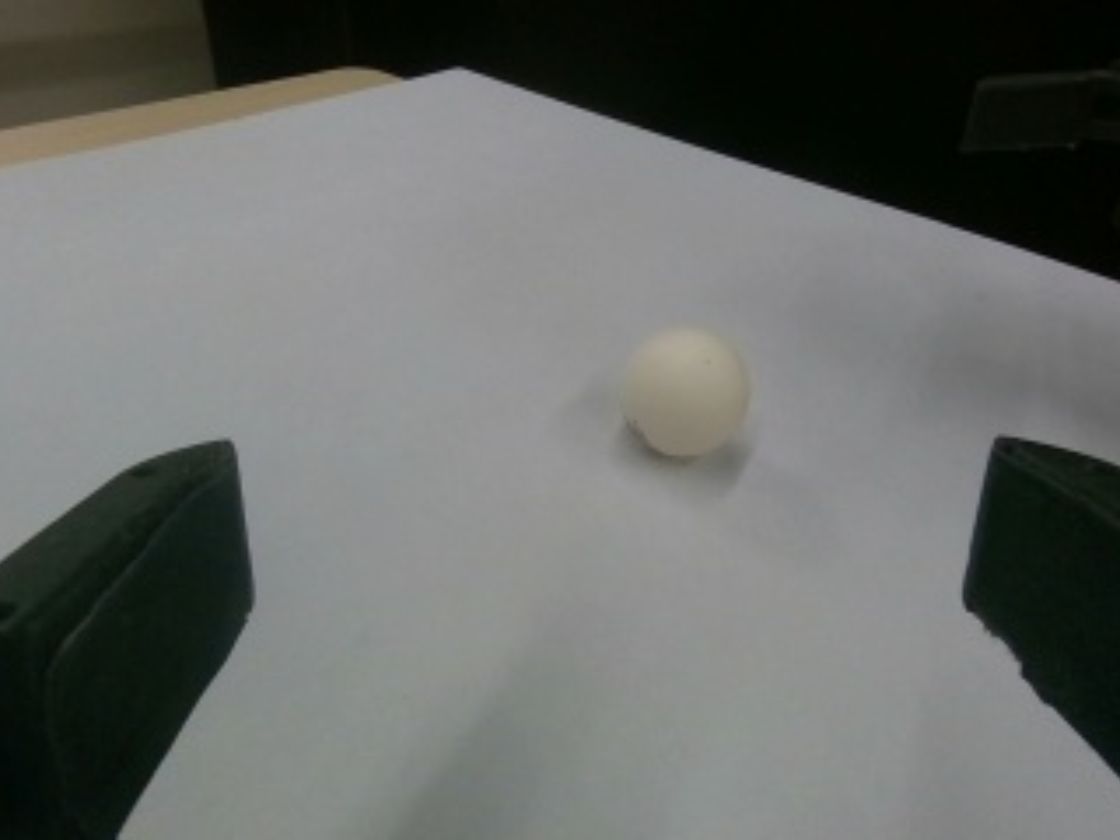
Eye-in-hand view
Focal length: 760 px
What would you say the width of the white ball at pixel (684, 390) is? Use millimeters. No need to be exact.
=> 35
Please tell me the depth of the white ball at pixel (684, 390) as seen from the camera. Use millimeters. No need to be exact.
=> 216
